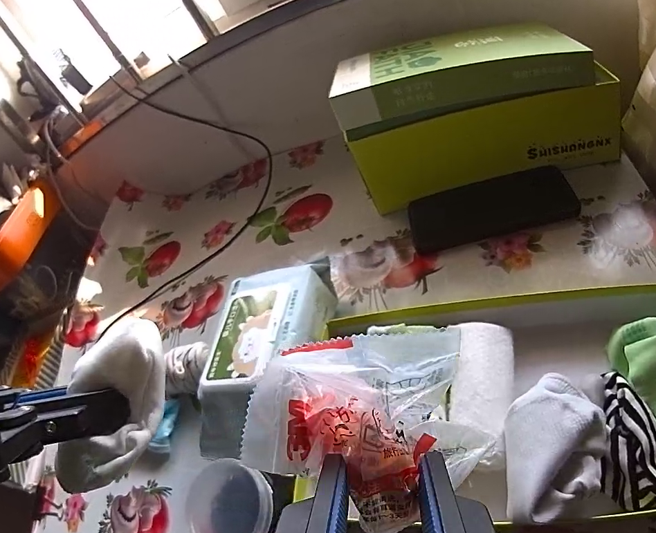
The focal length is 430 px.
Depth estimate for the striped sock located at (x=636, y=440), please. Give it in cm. 17.9 centimetres
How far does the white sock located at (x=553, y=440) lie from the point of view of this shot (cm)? 18.3 centimetres
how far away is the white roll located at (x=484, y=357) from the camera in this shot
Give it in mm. 264 millimetres
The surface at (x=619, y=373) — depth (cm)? 23.3 centimetres
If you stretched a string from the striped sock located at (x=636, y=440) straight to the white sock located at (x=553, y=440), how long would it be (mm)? 59 millimetres
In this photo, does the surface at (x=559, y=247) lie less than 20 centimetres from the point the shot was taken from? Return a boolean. false
